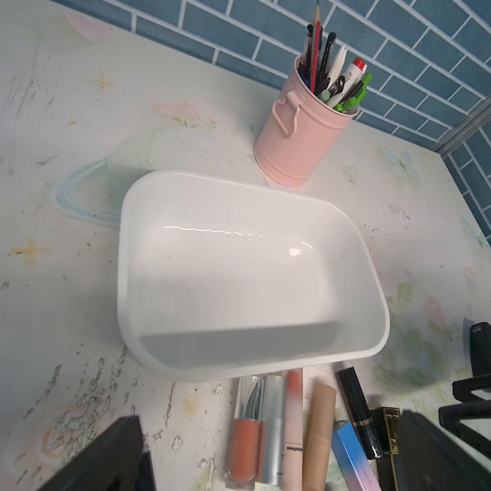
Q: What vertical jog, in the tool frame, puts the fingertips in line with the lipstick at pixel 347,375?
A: 13.6 cm down.
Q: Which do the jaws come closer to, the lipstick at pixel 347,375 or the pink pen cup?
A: The lipstick.
